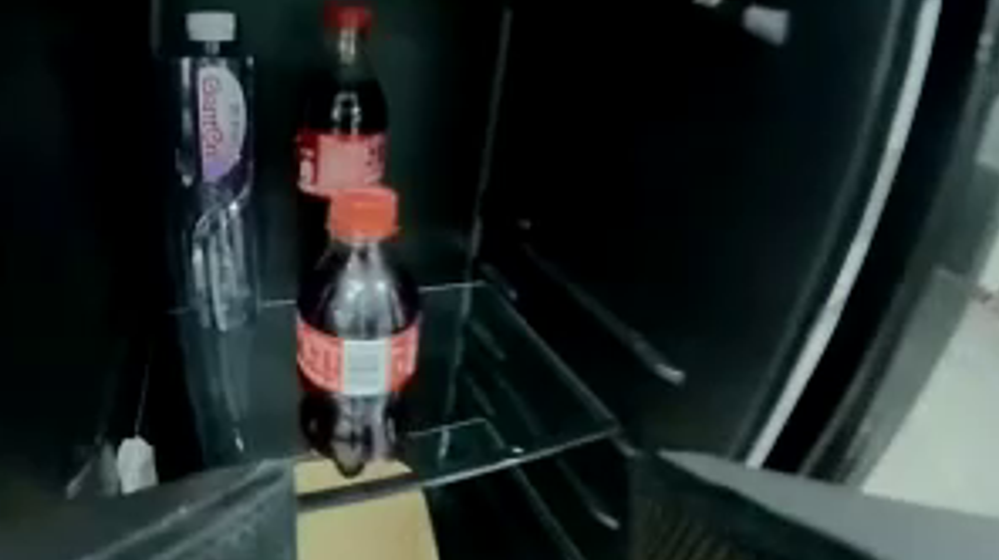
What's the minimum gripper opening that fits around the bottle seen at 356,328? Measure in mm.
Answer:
~55 mm
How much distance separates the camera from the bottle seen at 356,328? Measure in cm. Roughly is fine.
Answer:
~22 cm
